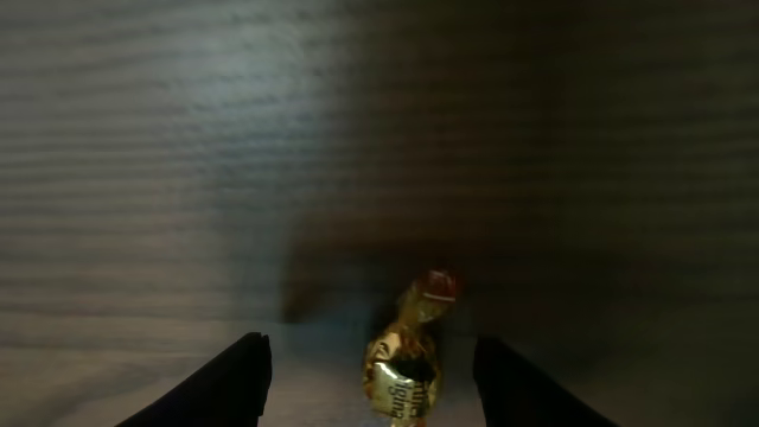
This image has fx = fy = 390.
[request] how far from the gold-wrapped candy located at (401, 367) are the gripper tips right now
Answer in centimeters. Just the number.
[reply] 1.0
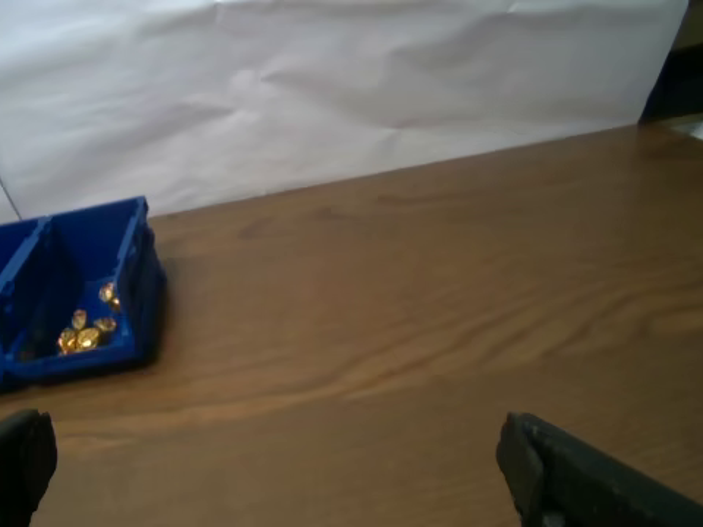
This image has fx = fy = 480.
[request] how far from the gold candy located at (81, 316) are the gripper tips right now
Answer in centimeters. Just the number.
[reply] 36.5
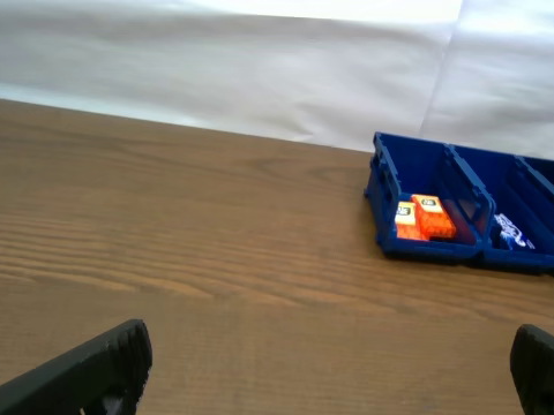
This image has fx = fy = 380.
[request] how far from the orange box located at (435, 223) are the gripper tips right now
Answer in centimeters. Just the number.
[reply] 32.7
